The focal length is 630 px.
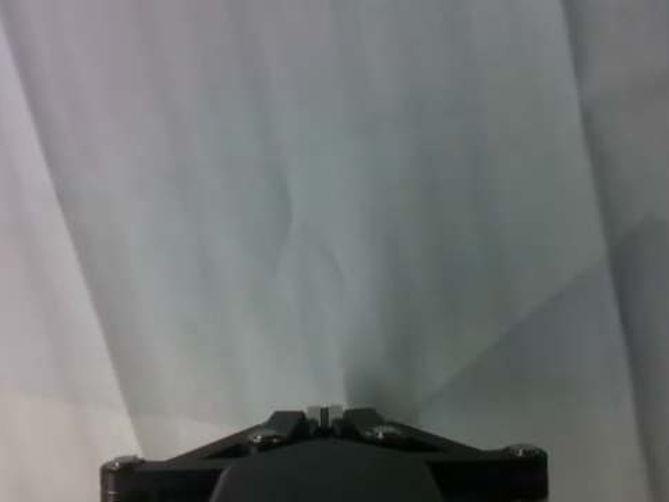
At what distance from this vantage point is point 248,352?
26.7cm

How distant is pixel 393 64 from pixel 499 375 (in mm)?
128

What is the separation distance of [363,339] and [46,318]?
14.0cm

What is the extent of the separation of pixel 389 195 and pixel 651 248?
0.323ft

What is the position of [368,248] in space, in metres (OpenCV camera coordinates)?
(0.014, -0.001, 0.250)

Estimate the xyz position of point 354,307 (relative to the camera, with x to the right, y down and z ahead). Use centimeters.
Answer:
(0.8, 2.3, 25.6)

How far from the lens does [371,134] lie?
241 mm

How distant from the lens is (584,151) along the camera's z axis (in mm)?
230

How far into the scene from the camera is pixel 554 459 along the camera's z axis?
0.26 m

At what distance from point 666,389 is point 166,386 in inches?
8.01

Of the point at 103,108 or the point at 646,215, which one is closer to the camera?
the point at 646,215

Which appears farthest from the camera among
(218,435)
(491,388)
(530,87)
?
(218,435)

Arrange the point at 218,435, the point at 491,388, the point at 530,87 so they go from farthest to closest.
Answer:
the point at 218,435 > the point at 491,388 > the point at 530,87

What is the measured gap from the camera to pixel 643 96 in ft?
0.73

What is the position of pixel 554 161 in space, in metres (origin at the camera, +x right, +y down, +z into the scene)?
(0.081, -0.033, 0.232)

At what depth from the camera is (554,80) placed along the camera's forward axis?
0.23 meters

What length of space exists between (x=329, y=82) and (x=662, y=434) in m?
0.19

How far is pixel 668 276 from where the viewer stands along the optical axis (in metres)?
0.23

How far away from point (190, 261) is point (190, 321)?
0.03m

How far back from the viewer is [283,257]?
10.08 inches

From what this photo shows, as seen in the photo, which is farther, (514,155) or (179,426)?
(179,426)

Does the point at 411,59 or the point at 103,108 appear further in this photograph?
the point at 103,108

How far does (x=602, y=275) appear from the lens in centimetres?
23.8
